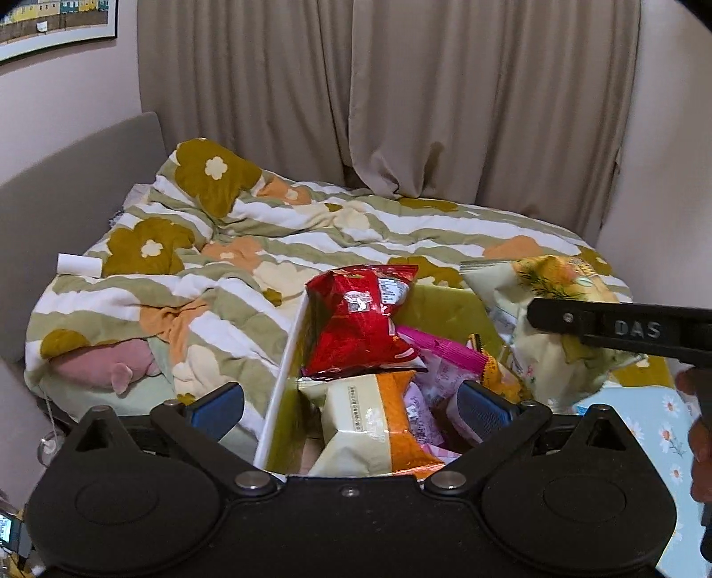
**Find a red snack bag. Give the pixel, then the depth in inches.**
[361, 329], 11 inches

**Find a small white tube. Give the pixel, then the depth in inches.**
[79, 266], 24 inches

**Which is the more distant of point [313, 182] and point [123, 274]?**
Point [313, 182].

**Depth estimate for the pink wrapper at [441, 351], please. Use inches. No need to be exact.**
12 inches.

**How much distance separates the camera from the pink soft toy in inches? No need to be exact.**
22 inches.

